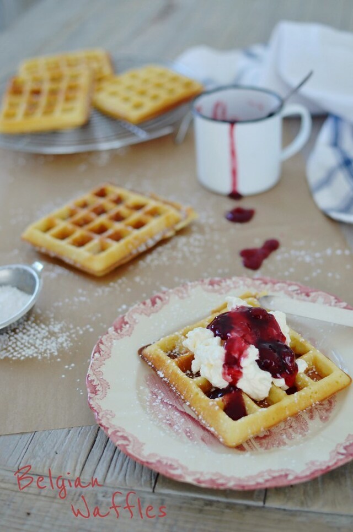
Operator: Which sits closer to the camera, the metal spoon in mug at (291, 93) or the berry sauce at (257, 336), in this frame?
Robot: the berry sauce
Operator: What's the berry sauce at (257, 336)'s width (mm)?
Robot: 64 millimetres
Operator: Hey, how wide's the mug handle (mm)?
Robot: 29 millimetres
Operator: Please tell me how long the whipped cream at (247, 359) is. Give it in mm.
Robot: 80 millimetres
